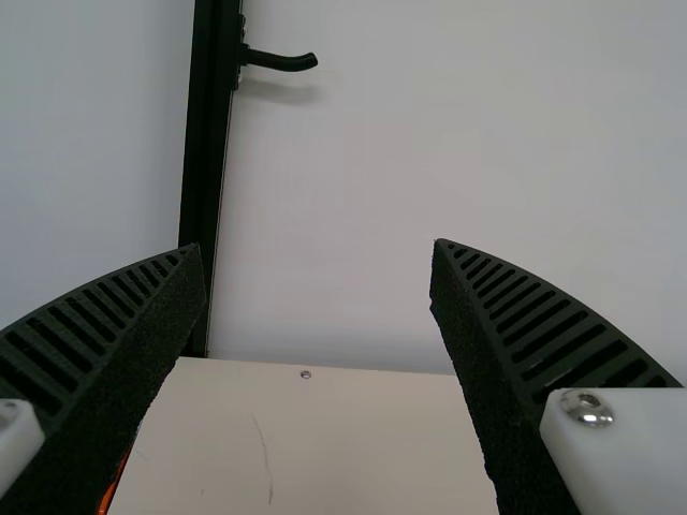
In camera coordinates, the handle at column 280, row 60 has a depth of 490 millimeters.
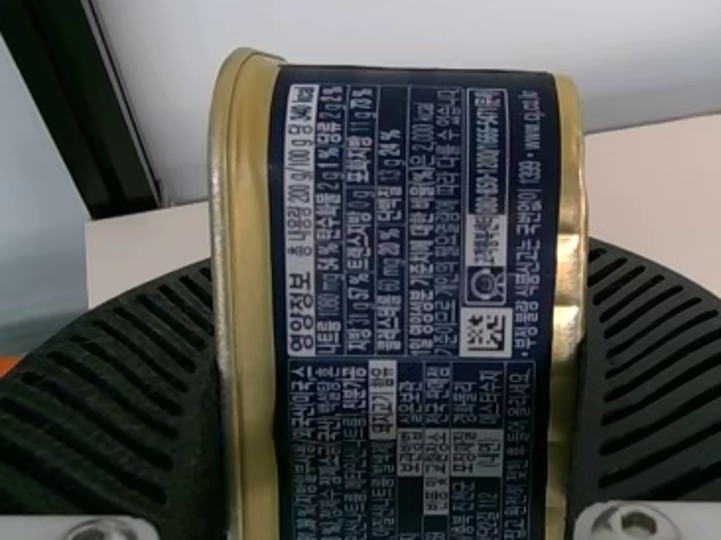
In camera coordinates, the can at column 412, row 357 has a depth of 101 millimeters.
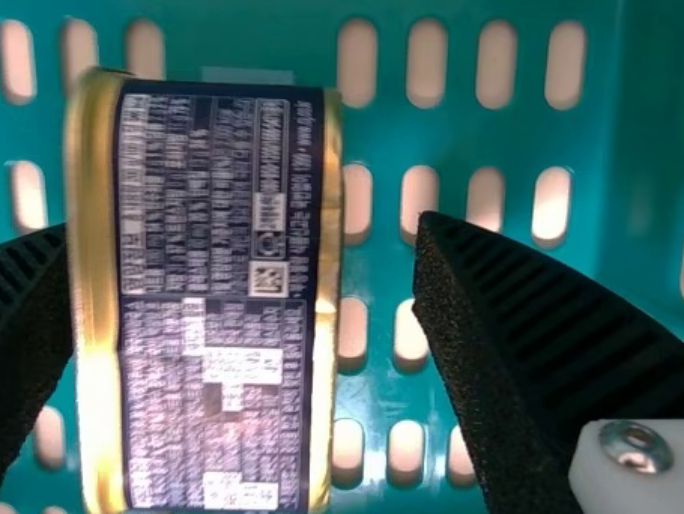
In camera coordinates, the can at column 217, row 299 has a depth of 113 millimeters.
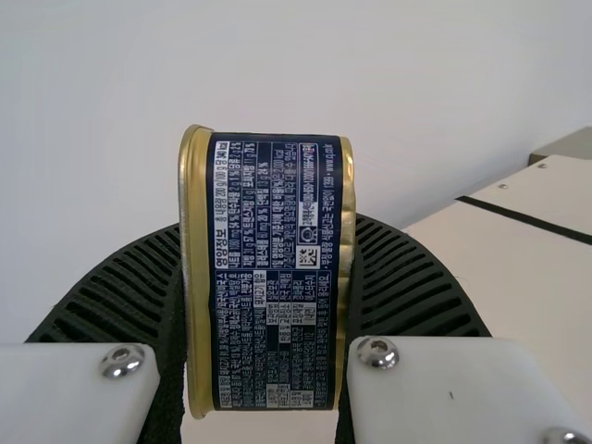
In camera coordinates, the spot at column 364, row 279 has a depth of 97 millimeters.
